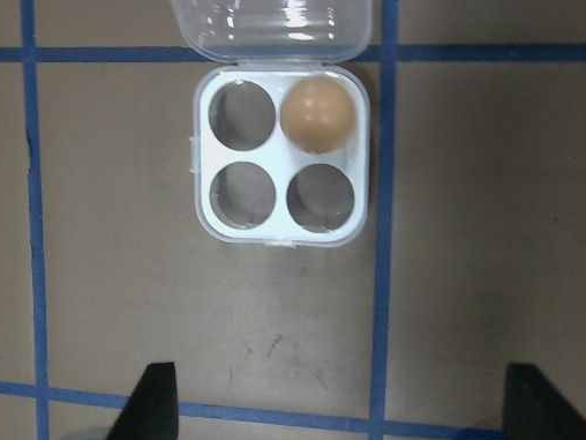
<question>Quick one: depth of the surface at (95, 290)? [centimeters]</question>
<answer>36.4 cm.</answer>
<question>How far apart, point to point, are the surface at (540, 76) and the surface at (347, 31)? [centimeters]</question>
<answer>11.7 cm.</answer>
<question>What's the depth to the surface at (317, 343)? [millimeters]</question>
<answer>350 mm.</answer>
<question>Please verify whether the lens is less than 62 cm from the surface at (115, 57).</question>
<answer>Yep.</answer>
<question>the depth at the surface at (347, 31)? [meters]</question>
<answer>0.330 m.</answer>
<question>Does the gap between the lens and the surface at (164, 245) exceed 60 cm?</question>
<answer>Nope.</answer>
